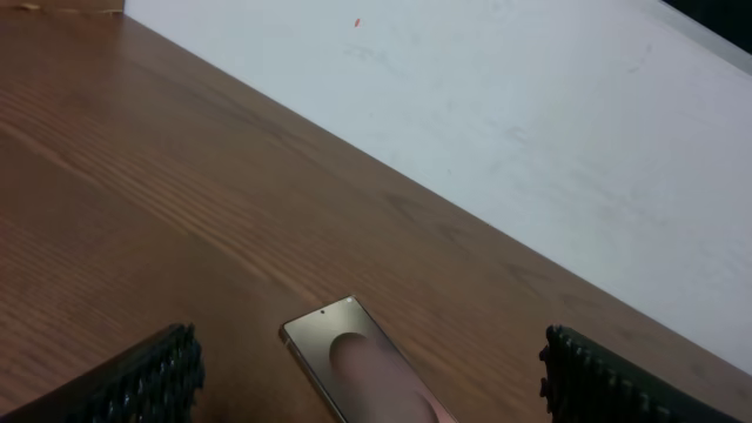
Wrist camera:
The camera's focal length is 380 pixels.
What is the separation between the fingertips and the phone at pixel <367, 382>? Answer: 19.9 cm.
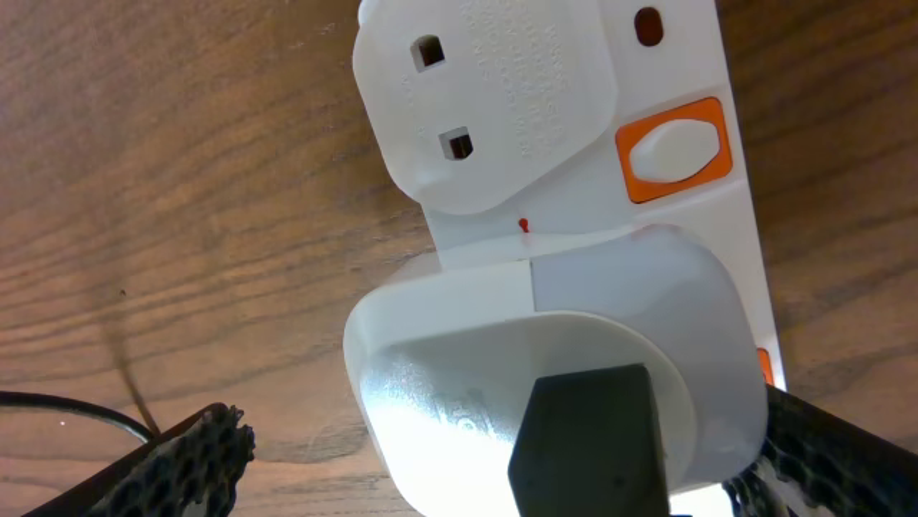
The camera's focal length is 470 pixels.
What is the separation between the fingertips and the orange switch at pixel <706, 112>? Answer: 7.9 cm.
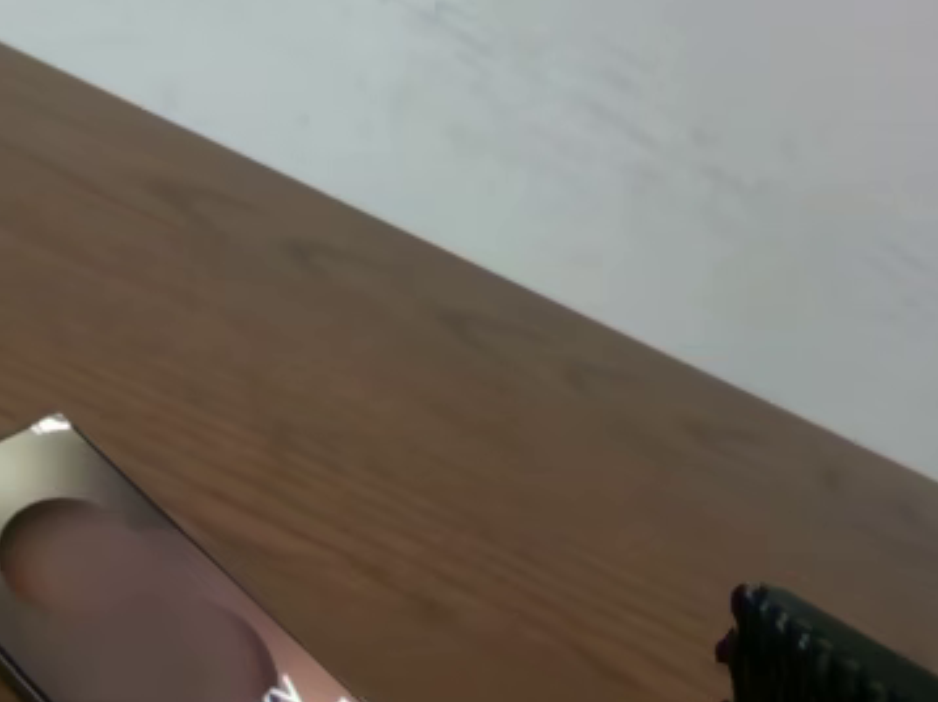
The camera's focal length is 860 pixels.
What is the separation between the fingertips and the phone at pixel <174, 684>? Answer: 18.2 cm.
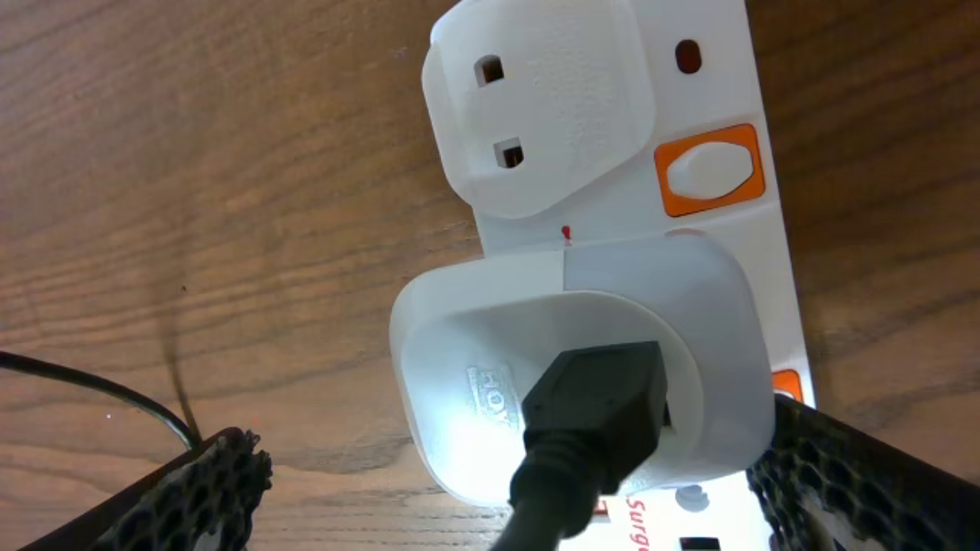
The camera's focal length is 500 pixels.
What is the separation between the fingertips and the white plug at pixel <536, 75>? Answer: 7.9 cm.
